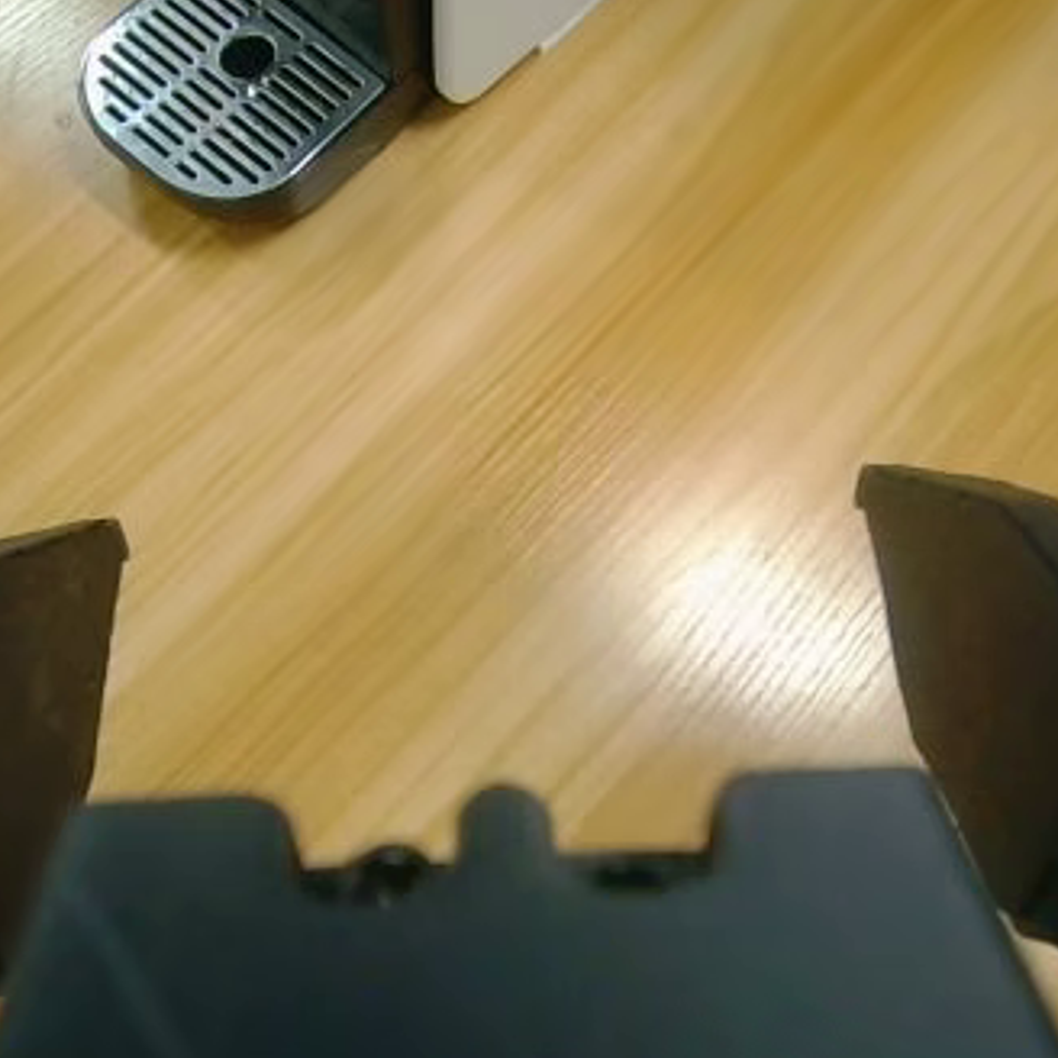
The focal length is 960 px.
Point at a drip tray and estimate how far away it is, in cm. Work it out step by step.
Pixel: (214, 82)
Endpoints: (120, 20), (317, 159)
Size in pixels = √((317 − 120)² + (159 − 20)²) = 241 px
Real size ≈ 8.2 cm
Distance = focal length × real size / size in pixels = 960 × 8.2 / 241 = 32.7 cm
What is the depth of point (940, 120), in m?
0.352
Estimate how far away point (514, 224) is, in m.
0.334
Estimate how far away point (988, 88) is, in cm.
35.6
